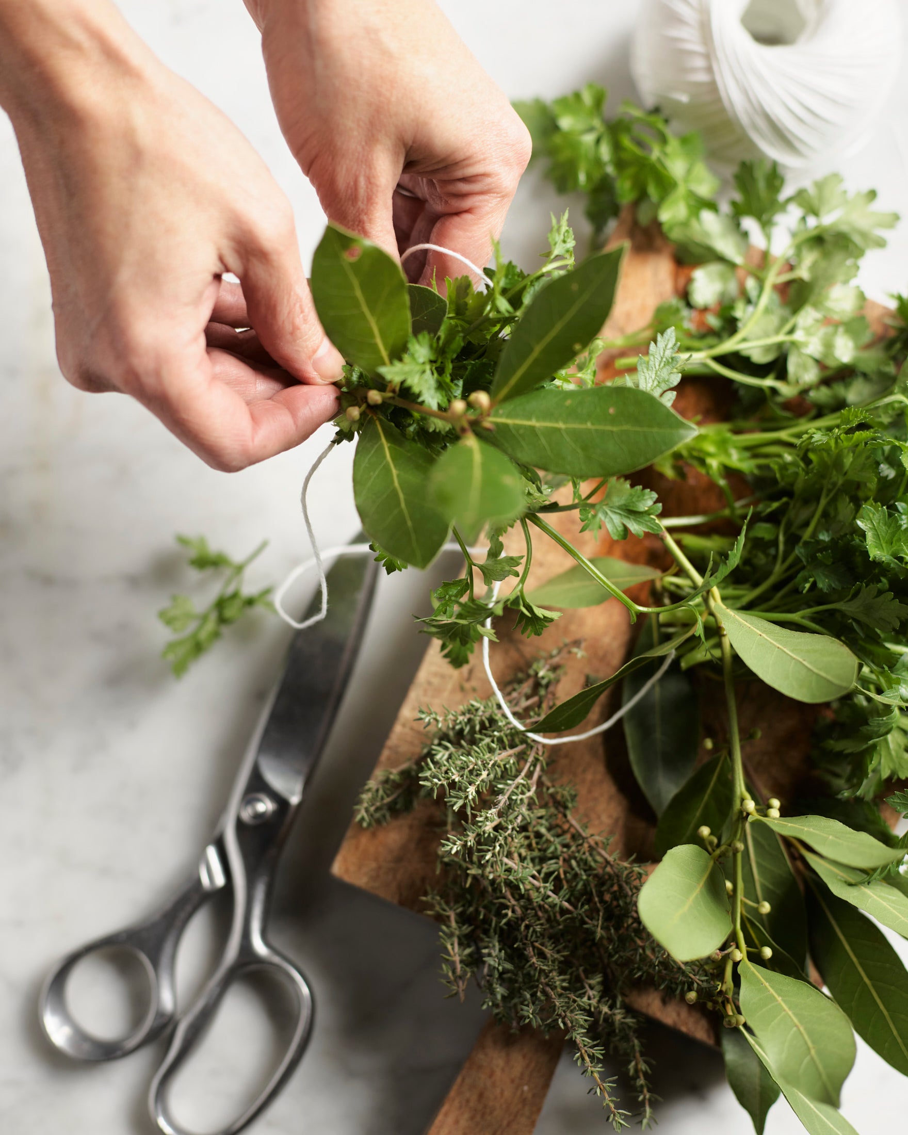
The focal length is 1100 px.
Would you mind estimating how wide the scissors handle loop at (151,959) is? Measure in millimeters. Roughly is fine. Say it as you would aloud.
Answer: Thirty-eight millimetres
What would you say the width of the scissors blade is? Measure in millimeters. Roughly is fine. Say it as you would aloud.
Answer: Twenty-four millimetres
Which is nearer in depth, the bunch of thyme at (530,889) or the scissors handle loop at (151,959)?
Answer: The bunch of thyme
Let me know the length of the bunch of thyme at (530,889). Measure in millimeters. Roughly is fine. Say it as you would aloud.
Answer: One hundred fifty millimetres
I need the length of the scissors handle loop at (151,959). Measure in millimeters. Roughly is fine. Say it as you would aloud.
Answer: Ninety-six millimetres
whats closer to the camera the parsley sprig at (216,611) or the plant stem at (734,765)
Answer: The plant stem
